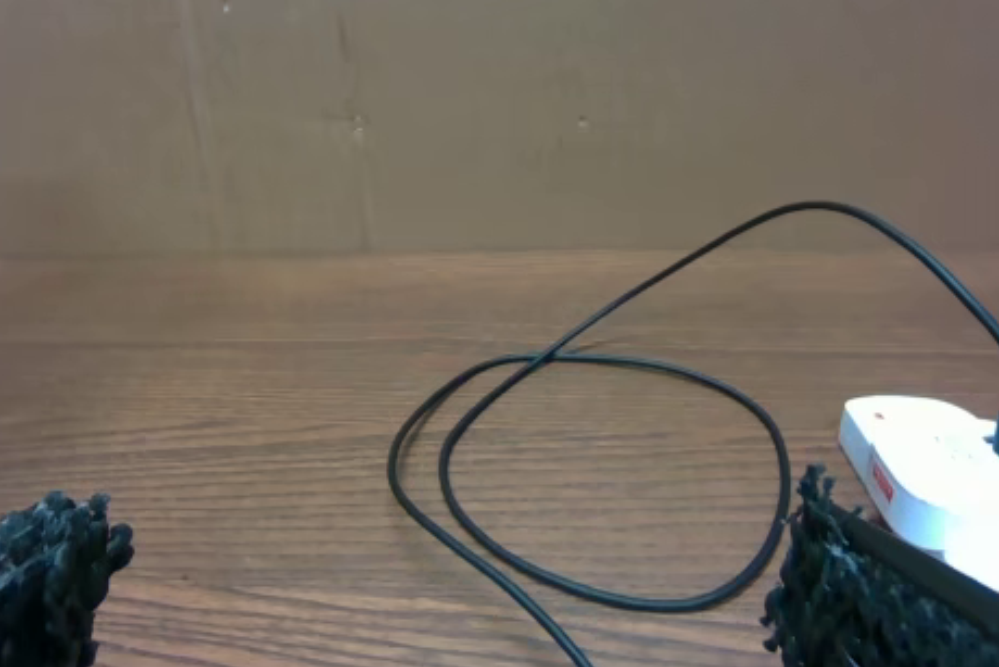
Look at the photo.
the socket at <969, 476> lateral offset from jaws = Right 20 centimetres.
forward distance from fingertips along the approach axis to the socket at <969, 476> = 14 centimetres.
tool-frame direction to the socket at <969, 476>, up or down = Down.
